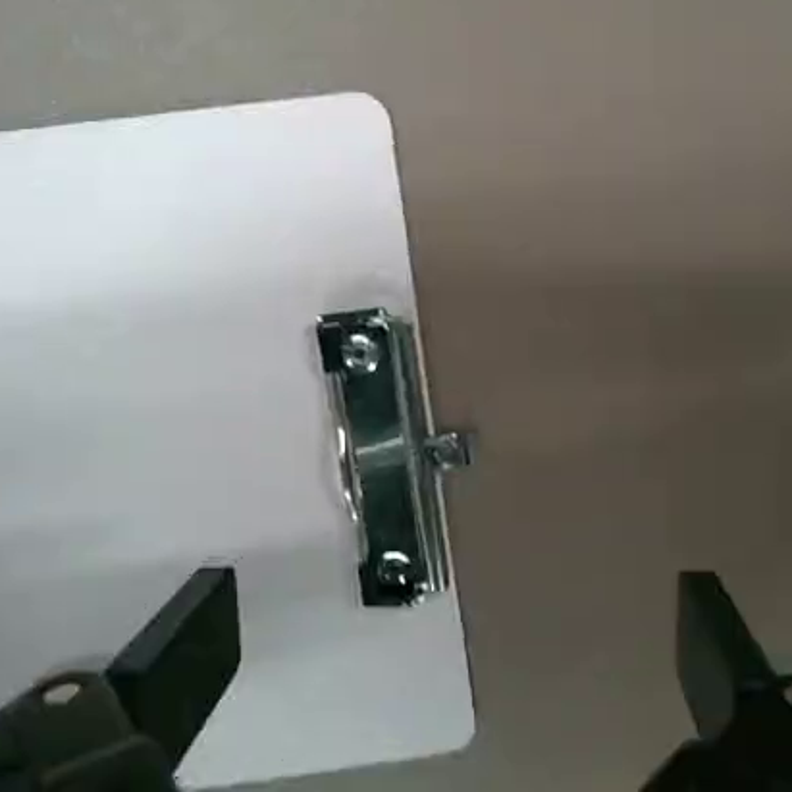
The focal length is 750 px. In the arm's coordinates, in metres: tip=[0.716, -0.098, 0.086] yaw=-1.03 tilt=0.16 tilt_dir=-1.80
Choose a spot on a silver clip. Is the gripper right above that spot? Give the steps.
Silver clip: pixel (390, 453)
Going straight down, the gripper lands at: (450, 440)
Offset right in the image ≈ -0.019 m
Offset up in the image ≈ -0.002 m
Image right, in the arm's axes = (cos(yaw), sin(yaw)) = (cos(-1.03), sin(-1.03)) = (0.515, -0.857)
Image up, in the arm's axes = (-sin(yaw), cos(yaw)) = (0.857, 0.515)
Move = offset right × image right + offset up × image up = -0.019 × (0.515, -0.857) + (-0.002) × (0.857, 0.515) = (-0.011, 0.015) m
Target = tip + move = (0.716, -0.098) + (-0.011, 0.015) = (0.705, -0.083) m
Distance to move = √((-0.011)² + 0.015²) = 0.019 m
Lined up (within 0.02 m)? 0.019 < 0.02, so yes
